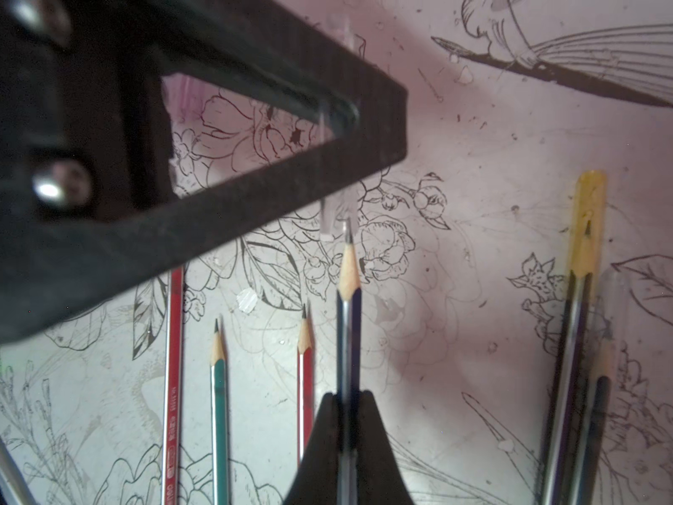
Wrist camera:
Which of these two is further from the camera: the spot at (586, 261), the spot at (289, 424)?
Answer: spot at (289, 424)
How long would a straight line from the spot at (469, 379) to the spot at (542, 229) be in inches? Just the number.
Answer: 2.6
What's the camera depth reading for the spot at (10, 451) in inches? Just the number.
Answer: 7.4
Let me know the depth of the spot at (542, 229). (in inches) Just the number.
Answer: 4.5
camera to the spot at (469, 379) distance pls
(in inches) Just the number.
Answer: 4.7
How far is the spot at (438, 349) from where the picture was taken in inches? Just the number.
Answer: 4.9
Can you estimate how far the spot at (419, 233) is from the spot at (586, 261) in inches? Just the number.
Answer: 2.5
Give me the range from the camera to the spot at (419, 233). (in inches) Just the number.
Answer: 5.0
